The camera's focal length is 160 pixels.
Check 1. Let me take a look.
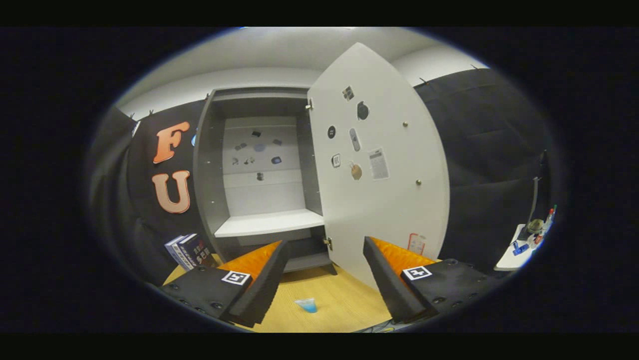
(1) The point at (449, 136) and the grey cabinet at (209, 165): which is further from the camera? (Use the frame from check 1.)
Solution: The point at (449, 136) is further.
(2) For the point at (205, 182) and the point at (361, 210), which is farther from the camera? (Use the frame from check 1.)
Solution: It would be the point at (205, 182).
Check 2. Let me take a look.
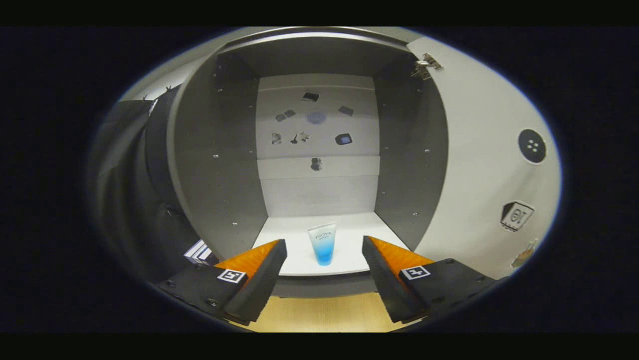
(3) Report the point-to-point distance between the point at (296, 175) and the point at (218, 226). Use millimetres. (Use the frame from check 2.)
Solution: roughly 276 mm
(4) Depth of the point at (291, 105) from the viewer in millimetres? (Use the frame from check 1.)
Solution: The depth is 626 mm.
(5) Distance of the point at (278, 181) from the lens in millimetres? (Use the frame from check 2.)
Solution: The camera is 469 mm from the point at (278, 181).
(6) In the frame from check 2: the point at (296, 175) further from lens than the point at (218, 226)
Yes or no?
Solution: Yes
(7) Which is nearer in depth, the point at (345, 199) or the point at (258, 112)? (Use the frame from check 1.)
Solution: The point at (345, 199) sits closer.
